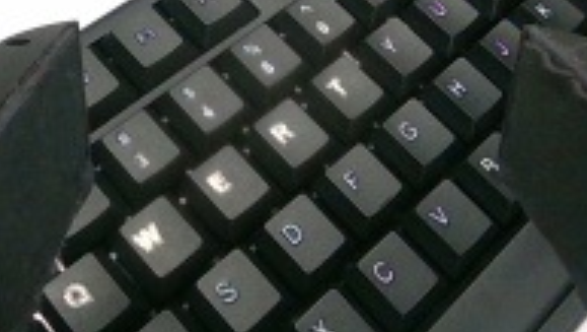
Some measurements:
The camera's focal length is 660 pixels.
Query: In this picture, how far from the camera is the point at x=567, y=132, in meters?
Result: 0.094 m
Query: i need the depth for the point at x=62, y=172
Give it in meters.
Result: 0.099 m
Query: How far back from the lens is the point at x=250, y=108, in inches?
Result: 6.1 in
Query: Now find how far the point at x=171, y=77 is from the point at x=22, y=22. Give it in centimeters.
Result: 5.2 cm
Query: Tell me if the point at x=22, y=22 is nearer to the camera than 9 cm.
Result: No
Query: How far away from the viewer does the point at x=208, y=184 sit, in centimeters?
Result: 14.3 cm
